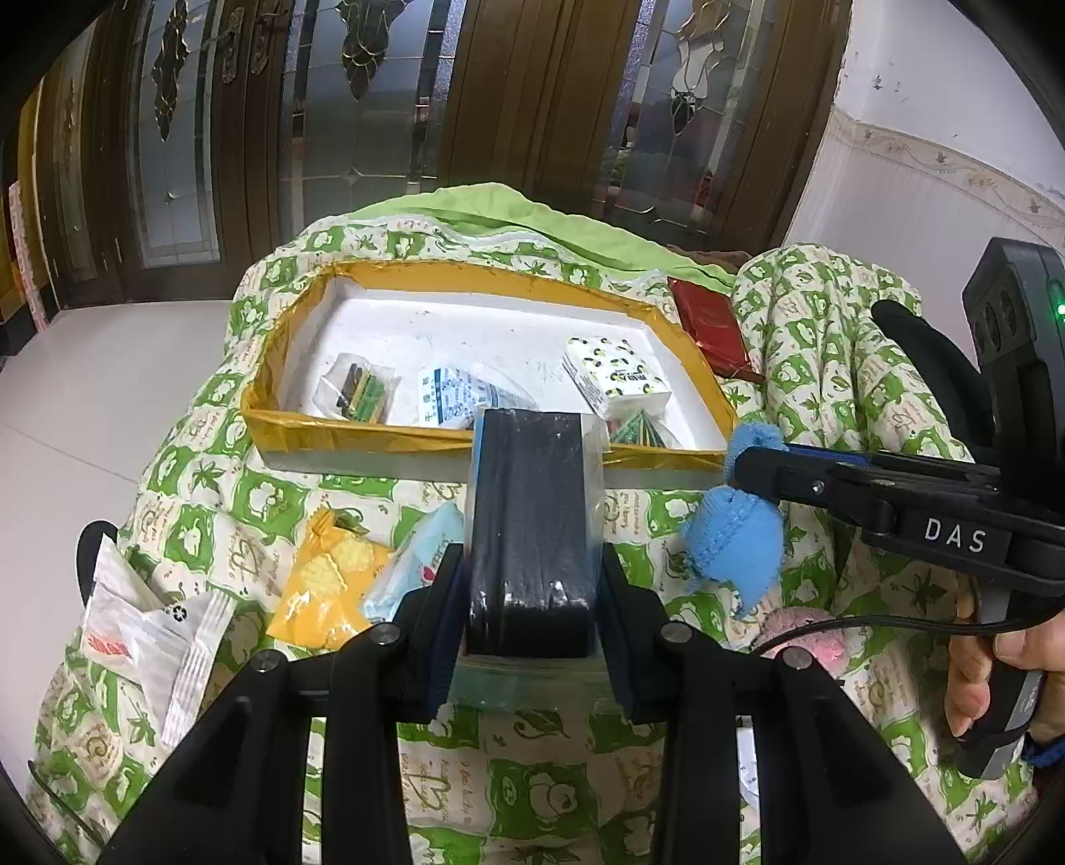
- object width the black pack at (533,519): 4 centimeters
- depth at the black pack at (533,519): 11 centimeters
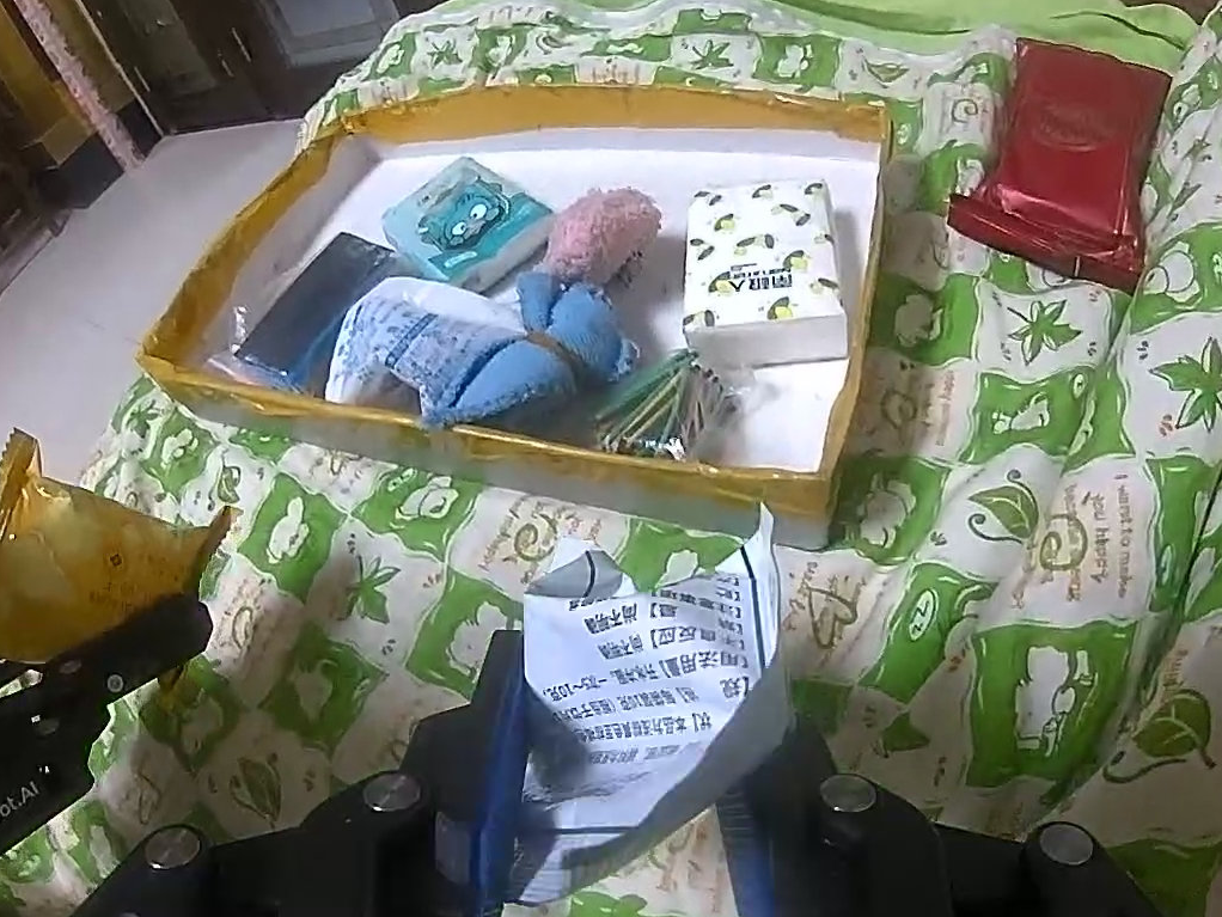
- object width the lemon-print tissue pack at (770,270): 5 centimeters
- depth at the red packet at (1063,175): 23 centimeters
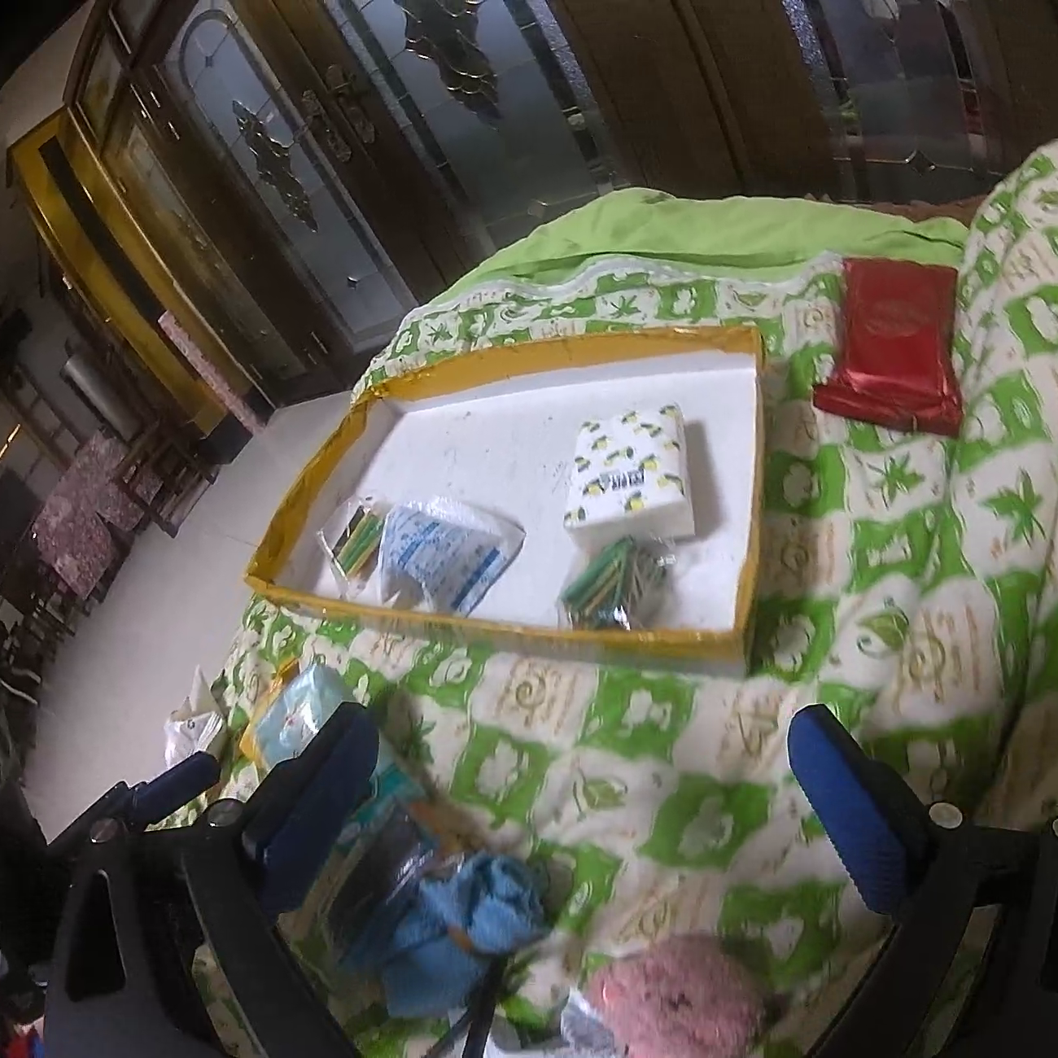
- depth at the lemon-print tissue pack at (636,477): 21 centimeters
